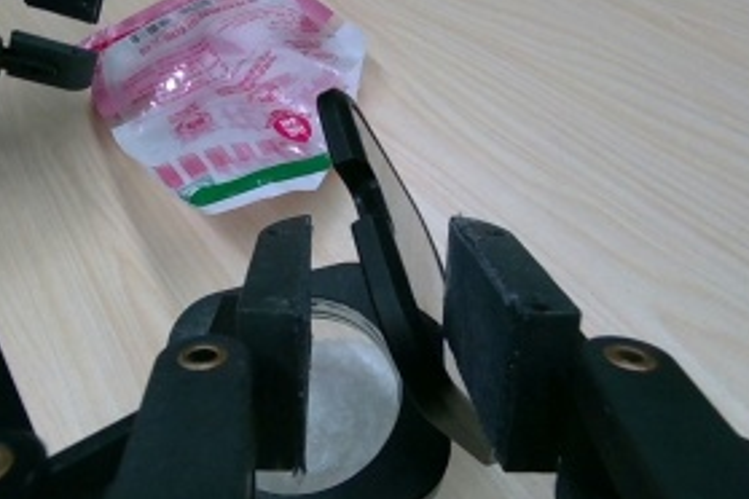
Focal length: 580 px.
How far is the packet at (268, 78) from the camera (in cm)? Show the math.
Real size ~ 15.0 cm
Endpoints: (124, 150), (360, 34)
Size in the image = sqrt((360 - 124)**2 + (150 - 34)**2) = 263 px
Depth = focal length * real size / size in the image = 580 * 15.0 / 263 = 33.1 cm
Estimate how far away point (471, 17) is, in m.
0.384
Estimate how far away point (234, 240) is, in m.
0.296
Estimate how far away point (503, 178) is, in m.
0.302
